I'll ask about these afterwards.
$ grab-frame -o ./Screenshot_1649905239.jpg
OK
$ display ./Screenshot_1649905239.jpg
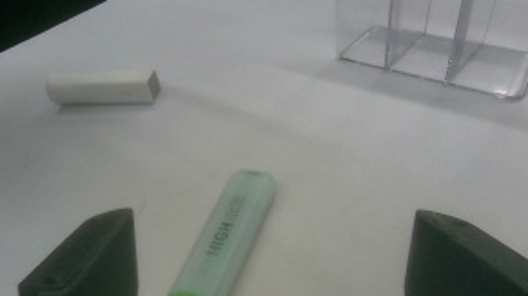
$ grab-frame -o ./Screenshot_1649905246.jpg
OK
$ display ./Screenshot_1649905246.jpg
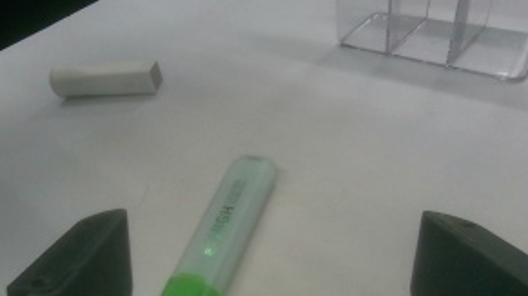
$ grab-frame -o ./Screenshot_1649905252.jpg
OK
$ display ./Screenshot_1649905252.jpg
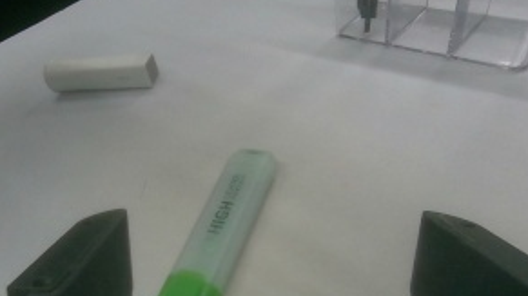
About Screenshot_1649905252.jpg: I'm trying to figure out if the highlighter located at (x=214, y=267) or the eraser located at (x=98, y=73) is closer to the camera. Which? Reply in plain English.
Looks like the highlighter.
